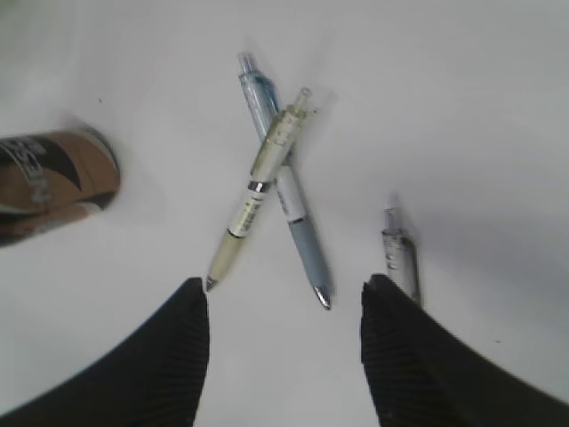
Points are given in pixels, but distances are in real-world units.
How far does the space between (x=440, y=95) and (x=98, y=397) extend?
0.630 ft

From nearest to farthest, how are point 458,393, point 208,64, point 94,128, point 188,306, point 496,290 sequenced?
point 458,393, point 188,306, point 496,290, point 208,64, point 94,128

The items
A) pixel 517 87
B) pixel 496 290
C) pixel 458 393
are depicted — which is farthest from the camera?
pixel 496 290

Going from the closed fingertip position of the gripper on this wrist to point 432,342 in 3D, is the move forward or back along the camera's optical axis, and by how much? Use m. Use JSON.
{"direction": "back", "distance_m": 0.038}

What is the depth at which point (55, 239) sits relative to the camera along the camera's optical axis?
1.097ft

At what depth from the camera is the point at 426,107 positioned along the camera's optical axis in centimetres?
21.3

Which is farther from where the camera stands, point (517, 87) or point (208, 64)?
point (208, 64)

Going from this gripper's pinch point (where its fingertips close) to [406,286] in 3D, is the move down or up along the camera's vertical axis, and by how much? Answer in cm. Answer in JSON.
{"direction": "down", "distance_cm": 2.2}

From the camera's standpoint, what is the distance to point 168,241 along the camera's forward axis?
0.962ft

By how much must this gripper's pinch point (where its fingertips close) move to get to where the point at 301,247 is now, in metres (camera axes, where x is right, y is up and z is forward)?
(0.010, -0.003, 0.122)

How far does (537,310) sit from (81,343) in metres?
0.327

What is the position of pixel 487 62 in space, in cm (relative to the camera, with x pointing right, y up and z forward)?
(9.1, 6.0, 19.9)

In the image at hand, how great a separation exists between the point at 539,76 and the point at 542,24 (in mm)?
22

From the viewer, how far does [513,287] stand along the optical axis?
0.218 metres

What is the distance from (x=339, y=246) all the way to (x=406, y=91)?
91mm

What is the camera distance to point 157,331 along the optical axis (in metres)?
0.088

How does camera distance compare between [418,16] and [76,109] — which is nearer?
[418,16]

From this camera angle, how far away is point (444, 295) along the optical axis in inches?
9.12

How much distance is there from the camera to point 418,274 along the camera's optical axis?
23.2cm

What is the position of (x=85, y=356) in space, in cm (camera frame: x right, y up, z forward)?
(-16.3, -13.0, 35.7)

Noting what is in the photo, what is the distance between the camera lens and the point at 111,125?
0.940 ft

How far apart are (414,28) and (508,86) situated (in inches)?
1.98

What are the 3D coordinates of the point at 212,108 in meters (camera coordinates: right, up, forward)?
(-0.044, 0.052, 0.256)

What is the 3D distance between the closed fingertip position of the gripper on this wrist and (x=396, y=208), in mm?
125

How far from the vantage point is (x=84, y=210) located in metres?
0.266

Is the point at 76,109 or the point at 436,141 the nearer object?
the point at 436,141
